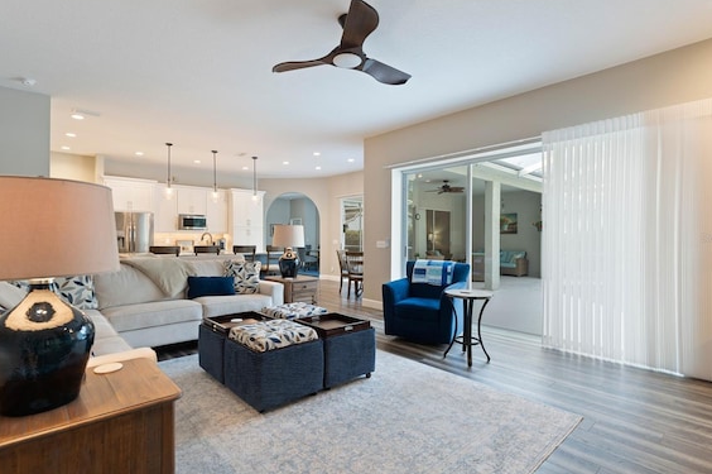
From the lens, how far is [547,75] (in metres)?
3.83

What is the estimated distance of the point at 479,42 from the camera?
314 cm

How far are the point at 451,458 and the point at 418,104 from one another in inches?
154

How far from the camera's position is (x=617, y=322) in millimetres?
3619

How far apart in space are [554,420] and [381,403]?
1.14 m

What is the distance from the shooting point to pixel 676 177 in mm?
3298

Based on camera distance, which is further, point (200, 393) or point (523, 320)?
point (523, 320)

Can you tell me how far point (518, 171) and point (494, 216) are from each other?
71 cm

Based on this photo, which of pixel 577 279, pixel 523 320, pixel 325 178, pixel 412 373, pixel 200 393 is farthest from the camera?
pixel 325 178

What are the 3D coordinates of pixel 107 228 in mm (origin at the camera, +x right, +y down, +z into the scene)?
(-835, -30, 1194)

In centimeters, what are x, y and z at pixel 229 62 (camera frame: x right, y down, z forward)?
(-122, -166, 344)

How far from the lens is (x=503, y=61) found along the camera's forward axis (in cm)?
349

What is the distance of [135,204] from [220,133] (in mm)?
3373

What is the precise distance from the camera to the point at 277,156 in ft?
24.5

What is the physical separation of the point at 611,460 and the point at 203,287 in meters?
3.93

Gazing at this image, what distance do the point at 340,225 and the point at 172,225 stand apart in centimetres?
416

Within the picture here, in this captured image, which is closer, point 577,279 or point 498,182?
point 577,279

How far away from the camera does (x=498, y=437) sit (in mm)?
2235

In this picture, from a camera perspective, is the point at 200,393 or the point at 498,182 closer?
the point at 200,393

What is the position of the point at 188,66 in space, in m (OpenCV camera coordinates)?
(-1.64, -1.66, 3.50)

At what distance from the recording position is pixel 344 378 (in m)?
2.90

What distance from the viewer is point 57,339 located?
1.11m

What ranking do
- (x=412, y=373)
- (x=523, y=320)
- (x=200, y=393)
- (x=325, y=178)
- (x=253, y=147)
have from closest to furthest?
(x=200, y=393)
(x=412, y=373)
(x=523, y=320)
(x=253, y=147)
(x=325, y=178)
